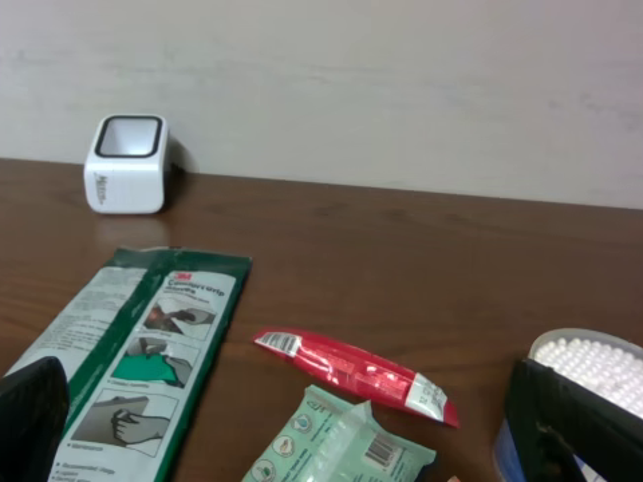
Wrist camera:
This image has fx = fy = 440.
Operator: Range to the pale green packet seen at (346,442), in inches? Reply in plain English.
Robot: The depth of the pale green packet seen at (346,442) is 9.5 in.
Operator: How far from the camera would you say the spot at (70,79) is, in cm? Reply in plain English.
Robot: The estimated depth of the spot at (70,79) from the camera is 55.1 cm.
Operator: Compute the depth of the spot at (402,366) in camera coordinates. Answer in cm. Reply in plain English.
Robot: In camera coordinates, the spot at (402,366) has a depth of 33.7 cm.
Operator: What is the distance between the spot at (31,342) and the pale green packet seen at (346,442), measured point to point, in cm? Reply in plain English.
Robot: The Euclidean distance from the spot at (31,342) to the pale green packet seen at (346,442) measures 24.9 cm.
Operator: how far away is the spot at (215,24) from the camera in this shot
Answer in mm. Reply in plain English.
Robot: In camera coordinates, the spot at (215,24) has a depth of 515 mm.
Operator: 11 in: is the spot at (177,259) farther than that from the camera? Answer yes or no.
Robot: Yes.
